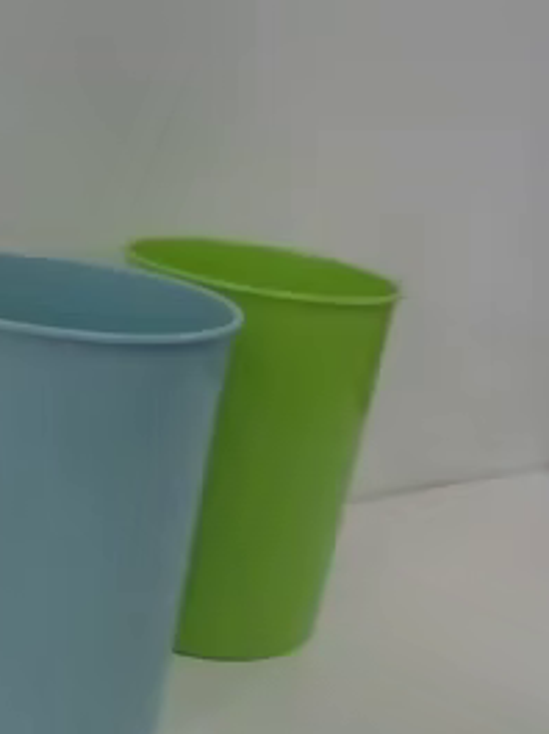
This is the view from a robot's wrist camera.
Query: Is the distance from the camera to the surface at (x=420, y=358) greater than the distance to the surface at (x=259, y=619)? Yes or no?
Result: yes
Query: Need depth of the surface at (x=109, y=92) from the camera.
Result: 65.7 centimetres
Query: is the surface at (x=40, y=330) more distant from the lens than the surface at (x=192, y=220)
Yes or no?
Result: no
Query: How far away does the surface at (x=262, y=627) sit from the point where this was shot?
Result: 63.6 centimetres
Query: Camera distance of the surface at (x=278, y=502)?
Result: 61.5 centimetres
